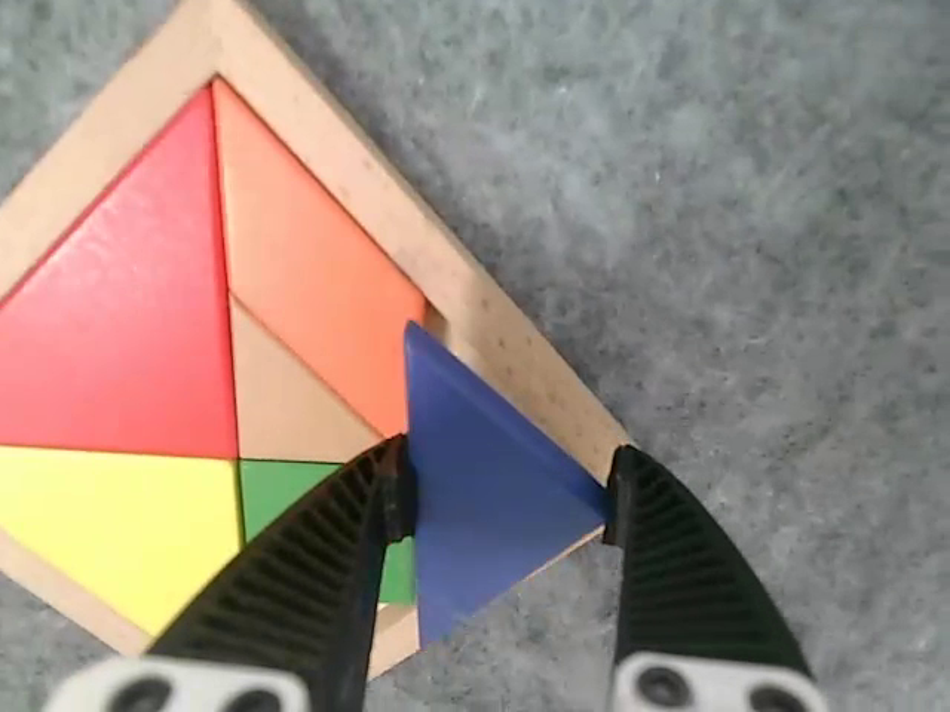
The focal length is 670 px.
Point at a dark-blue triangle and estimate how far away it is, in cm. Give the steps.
Location: (506, 500)
Edge pixels: (418, 484), (589, 474)
Size in the image = √((589 − 418)² + (484 − 474)²) = 171 px
Real size ≈ 3.2 cm
Depth = focal length × real size ÷ size in the image = 670 × 3.2 ÷ 171 = 12.5 cm
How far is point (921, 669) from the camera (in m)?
0.17
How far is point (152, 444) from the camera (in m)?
0.13
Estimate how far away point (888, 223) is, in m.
0.12
